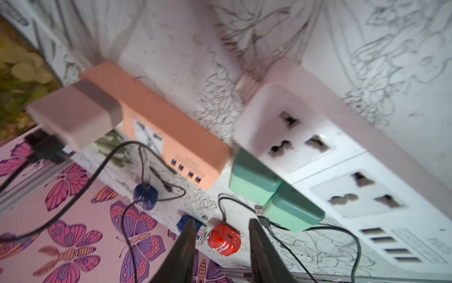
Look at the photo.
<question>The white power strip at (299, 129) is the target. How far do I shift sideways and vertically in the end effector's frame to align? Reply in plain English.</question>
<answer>In the gripper's own frame, pointing the fingers straight at the white power strip at (299, 129) calls for a shift of 1.6 in to the right and 2.2 in up.</answer>
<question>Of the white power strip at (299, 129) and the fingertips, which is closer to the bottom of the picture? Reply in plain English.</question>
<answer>The fingertips are nearer the bottom of the picture than the white power strip at (299, 129).</answer>
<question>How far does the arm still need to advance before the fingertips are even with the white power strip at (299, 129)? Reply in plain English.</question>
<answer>The approach-axis offset between the TCP and the white power strip at (299, 129) is 0.6 in.</answer>
